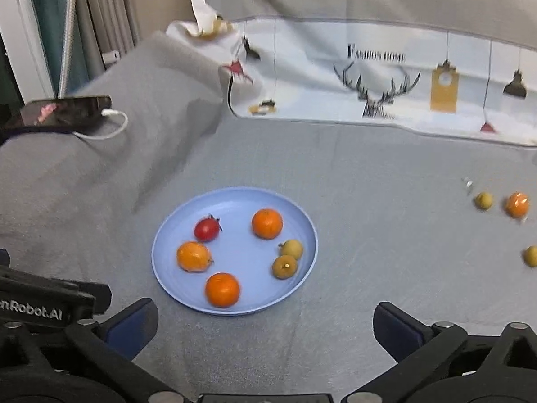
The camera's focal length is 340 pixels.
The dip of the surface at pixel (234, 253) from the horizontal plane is 2 deg.
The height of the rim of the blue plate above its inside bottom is 2 cm.
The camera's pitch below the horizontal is 42 deg.
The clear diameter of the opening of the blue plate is 19 cm.
